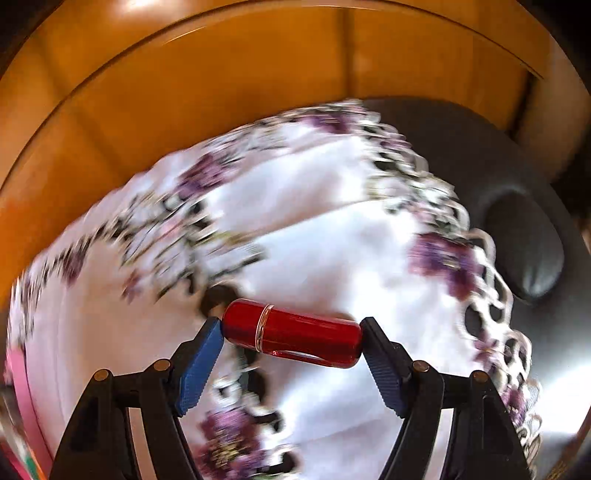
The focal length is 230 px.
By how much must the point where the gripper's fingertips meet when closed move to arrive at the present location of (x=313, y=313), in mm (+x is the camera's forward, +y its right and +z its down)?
(1, 12, -4)

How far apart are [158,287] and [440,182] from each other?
0.252 meters

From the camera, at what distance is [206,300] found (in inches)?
5.67

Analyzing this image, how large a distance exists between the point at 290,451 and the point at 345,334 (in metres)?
0.078

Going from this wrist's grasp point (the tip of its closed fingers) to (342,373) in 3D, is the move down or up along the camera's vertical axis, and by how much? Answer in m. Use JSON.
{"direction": "down", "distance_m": 0.027}

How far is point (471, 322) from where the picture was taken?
4.28 inches

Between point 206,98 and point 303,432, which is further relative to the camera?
point 206,98

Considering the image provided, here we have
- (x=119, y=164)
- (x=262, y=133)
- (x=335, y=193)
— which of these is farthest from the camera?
(x=119, y=164)

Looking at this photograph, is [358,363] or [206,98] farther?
[206,98]

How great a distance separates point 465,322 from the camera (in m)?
0.110

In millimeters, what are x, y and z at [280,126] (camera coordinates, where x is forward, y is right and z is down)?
(221, -12, -145)

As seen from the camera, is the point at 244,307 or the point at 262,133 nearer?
the point at 244,307

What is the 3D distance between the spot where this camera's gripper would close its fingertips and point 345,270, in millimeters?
45

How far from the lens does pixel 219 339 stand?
102 millimetres

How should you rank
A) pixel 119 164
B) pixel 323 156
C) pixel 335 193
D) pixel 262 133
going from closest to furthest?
pixel 335 193
pixel 323 156
pixel 262 133
pixel 119 164

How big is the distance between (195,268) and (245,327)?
0.078 m

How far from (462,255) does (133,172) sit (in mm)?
411

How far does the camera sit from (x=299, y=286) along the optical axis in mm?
139

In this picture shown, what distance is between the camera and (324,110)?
230 mm

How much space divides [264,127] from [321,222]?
14.9 centimetres

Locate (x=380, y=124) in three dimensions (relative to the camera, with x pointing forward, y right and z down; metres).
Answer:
(0.205, 0.099, -0.146)

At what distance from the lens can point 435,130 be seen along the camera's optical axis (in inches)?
7.88

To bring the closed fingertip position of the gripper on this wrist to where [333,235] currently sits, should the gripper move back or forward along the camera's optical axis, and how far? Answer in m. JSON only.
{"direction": "forward", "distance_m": 0.022}

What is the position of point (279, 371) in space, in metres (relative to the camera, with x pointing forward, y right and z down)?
(0.117, -0.006, 0.064)

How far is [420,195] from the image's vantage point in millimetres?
157

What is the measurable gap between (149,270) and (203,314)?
0.068 metres

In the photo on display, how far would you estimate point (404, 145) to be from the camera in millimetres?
187
